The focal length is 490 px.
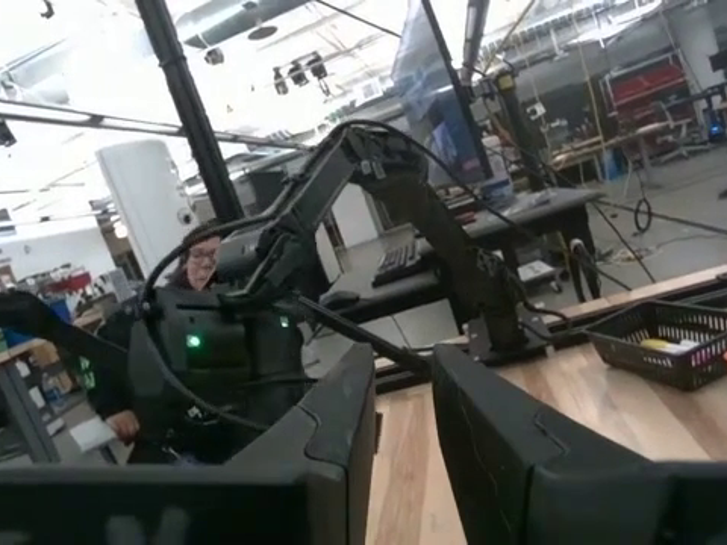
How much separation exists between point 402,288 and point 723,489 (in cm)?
120.1

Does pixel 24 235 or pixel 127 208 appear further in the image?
pixel 24 235

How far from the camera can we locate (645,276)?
10.797 ft

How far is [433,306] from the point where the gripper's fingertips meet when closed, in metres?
1.148

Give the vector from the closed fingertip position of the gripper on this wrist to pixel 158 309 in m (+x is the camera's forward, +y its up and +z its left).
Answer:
(0.231, -0.007, 0.152)

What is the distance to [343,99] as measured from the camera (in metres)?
4.560

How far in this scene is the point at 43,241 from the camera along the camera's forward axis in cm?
463.8

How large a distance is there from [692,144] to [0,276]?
631.7 centimetres

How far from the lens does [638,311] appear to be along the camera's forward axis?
66.2 centimetres

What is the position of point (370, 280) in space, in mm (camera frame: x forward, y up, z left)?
(1413, -24, -19)

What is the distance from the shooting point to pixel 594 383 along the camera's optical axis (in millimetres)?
608

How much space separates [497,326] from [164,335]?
547mm

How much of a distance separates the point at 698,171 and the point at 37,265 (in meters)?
6.013

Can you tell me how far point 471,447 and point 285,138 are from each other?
4.774m

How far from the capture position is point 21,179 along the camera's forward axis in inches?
176.42

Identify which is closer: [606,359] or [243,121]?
[606,359]

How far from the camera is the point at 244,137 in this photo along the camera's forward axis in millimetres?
4549

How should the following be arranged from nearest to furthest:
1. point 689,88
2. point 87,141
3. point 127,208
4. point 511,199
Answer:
1. point 511,199
2. point 127,208
3. point 689,88
4. point 87,141

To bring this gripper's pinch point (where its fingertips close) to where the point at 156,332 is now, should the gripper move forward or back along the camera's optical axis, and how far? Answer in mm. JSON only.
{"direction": "forward", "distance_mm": 226}

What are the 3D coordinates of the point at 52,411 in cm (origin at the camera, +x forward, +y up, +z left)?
(355.1, -102.3, 229.9)

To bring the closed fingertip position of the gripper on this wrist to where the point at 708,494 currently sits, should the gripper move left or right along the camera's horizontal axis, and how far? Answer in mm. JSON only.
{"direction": "right", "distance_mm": 17}

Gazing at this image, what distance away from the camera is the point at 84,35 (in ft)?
11.933

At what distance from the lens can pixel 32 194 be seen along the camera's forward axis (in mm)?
4531

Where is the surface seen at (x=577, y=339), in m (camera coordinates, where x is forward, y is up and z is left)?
(0.735, -0.100, -0.318)

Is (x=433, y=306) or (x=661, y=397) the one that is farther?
(x=433, y=306)

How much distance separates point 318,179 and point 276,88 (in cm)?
436.0

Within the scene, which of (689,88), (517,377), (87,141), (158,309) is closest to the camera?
(158,309)
